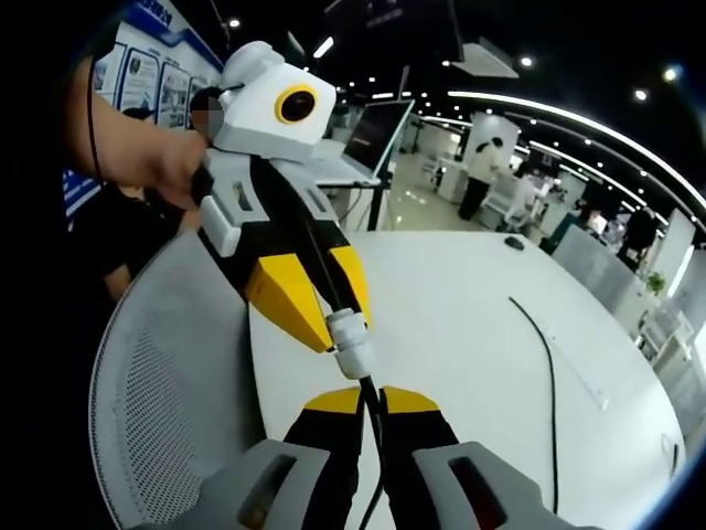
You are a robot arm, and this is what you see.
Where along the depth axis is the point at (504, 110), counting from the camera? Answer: 149.7 inches.
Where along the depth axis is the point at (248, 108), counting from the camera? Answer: 3.7 inches.
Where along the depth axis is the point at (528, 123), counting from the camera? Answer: 145.0 inches.
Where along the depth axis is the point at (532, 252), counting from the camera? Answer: 32.9 inches.
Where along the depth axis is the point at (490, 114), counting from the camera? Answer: 161.2 inches.
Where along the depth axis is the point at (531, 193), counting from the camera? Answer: 90.6 inches.
